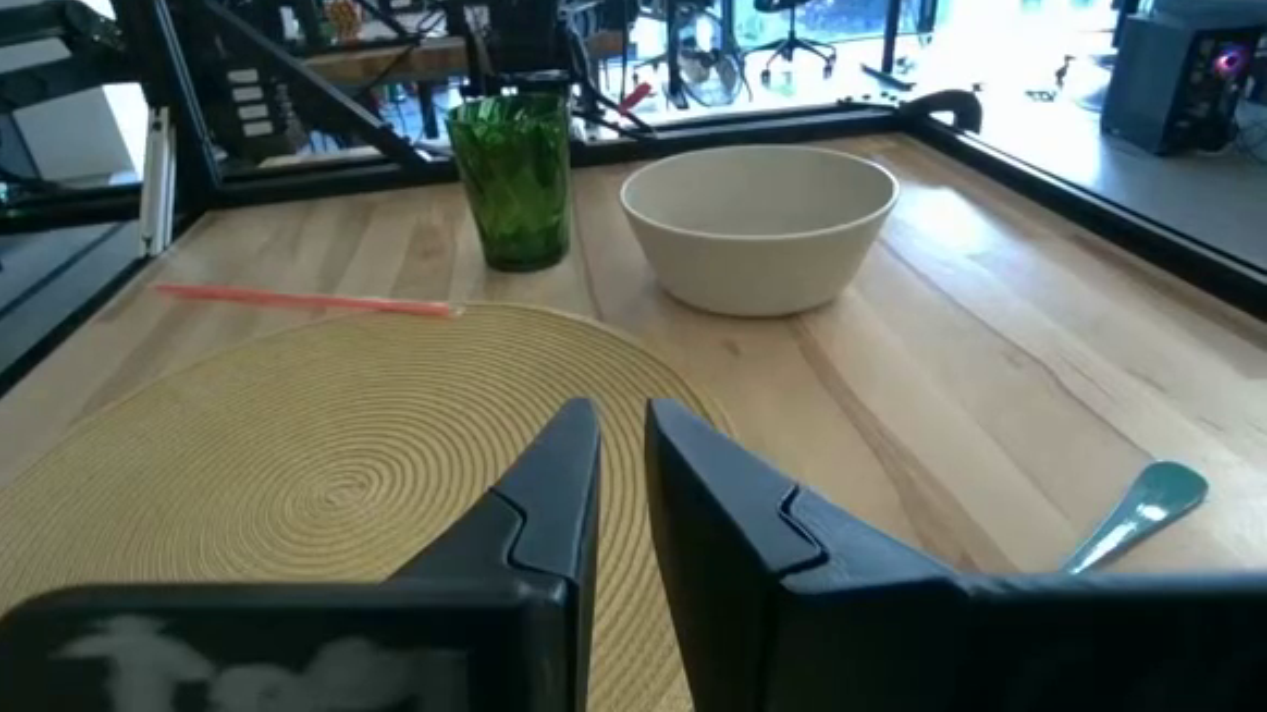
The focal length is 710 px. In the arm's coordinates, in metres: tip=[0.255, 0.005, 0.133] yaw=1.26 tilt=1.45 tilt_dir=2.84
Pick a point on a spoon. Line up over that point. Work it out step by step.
Spoon: at (1167, 490)
Where the gripper would land: below the image
Error right in the image ≈ 0.210 m
Error up in the image ≈ 0.128 m
Image right, in the arm's axes = (cos(yaw), sin(yaw)) = (cos(1.26), sin(1.26)) = (0.306, 0.952)
Image up, in the arm's axes = (-sin(yaw), cos(yaw)) = (-0.952, 0.306)
Move = error right × image right + error up × image up = 0.210 × (0.306, 0.952) + 0.128 × (-0.952, 0.306) = (-0.058, 0.239) m
Target = tip + move = (0.255, 0.005) + (-0.058, 0.239) = (0.197, 0.244) m
Length of the move = √((-0.058)² + 0.239²) = 0.246 m
Lined up to begin with (within 0.02 m)? 0.246 ≥ 0.02, so no
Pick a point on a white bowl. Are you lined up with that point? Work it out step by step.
White bowl: at (756, 218)
Where the gripper would land: below the image
Error right in the image ≈ 0.110 m
Error up in the image ≈ 0.400 m
Image right, in the arm's axes = (cos(yaw), sin(yaw)) = (cos(1.26), sin(1.26)) = (0.306, 0.952)
Image up, in the arm's axes = (-sin(yaw), cos(yaw)) = (-0.952, 0.306)
Move = error right × image right + error up × image up = 0.110 × (0.306, 0.952) + 0.400 × (-0.952, 0.306) = (-0.347, 0.227) m
Target = tip + move = (0.255, 0.005) + (-0.347, 0.227) = (-0.092, 0.232) m
Length of the move = √((-0.347)² + 0.227²) = 0.415 m
Lined up (within 0.02 m)? 0.415 ≥ 0.02, so no
